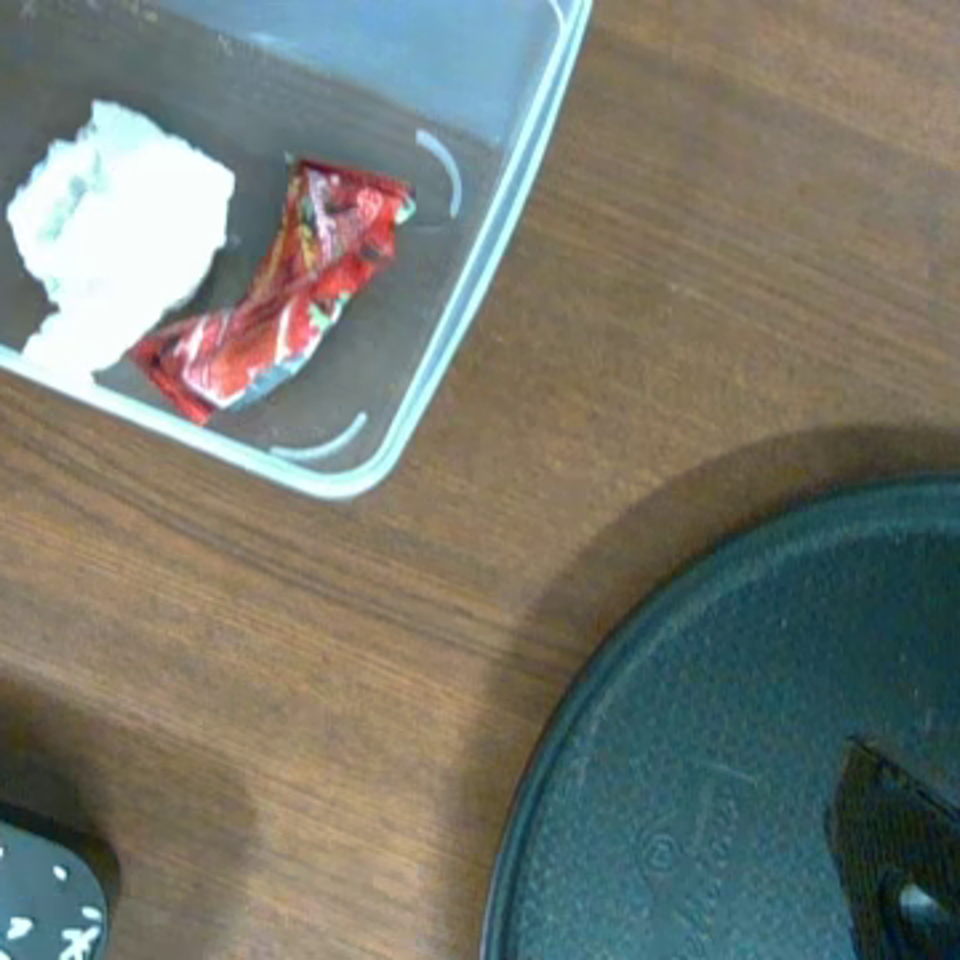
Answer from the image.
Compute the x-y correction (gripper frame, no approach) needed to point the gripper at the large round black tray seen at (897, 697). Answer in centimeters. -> 18 centimeters right and 14 centimeters down
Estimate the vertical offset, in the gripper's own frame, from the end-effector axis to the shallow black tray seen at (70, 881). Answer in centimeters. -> 18 centimeters down
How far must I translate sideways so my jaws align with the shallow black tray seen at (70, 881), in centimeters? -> 12 centimeters left
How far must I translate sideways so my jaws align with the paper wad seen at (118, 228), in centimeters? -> 11 centimeters left
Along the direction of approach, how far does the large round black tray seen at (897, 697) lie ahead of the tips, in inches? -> About 7 inches
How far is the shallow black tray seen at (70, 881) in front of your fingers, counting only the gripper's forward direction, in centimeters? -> About 13 centimeters
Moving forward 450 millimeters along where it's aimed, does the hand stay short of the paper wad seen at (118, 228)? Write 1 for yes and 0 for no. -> 0
